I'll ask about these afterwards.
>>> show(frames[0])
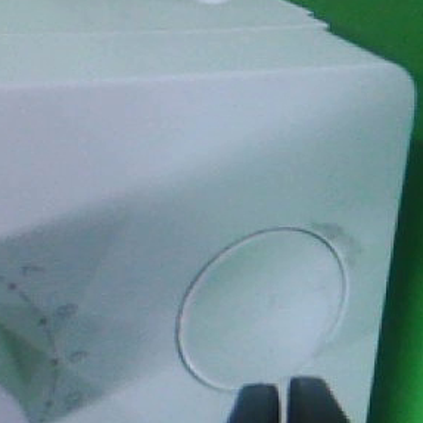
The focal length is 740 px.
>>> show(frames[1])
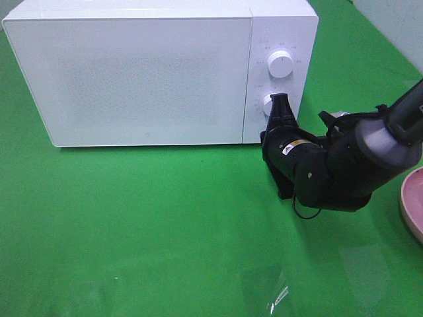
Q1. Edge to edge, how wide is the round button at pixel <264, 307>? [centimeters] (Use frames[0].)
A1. roughly 3.5 cm

